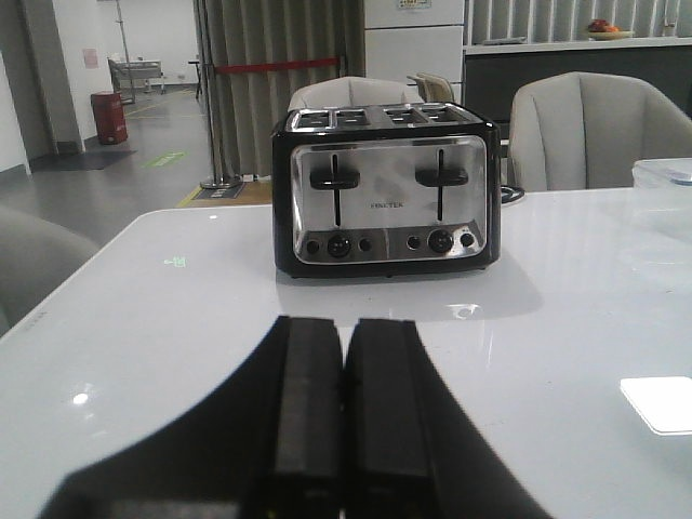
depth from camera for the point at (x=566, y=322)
51.7 cm

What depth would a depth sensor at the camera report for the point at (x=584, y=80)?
140.3 cm

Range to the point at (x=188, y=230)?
81.9 cm

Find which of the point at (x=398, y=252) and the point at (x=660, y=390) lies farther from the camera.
the point at (x=398, y=252)

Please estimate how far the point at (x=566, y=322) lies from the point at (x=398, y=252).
18.7 cm

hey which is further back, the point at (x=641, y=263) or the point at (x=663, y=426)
the point at (x=641, y=263)

